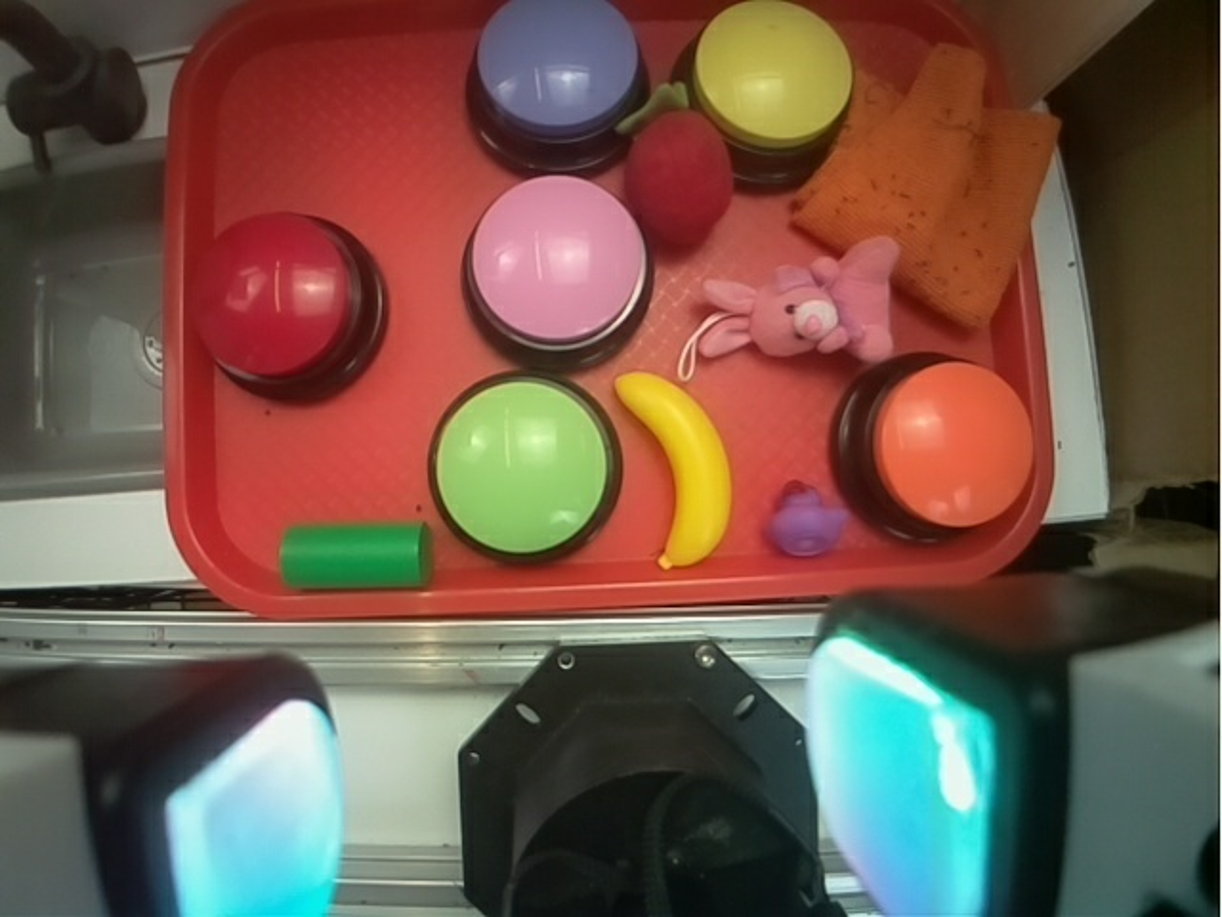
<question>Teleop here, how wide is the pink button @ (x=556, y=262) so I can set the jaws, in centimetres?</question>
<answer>Around 8.0 cm.</answer>
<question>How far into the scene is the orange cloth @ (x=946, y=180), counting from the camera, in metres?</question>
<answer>Around 0.275 m.</answer>
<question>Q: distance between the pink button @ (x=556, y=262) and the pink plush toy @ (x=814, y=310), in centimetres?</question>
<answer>Around 11.1 cm.</answer>
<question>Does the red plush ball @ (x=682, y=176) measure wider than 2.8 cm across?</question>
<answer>Yes.</answer>
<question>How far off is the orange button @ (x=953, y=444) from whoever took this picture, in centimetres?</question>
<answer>Around 26.4 cm.</answer>
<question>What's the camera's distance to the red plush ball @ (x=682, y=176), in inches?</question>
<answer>Around 10.4 in.</answer>
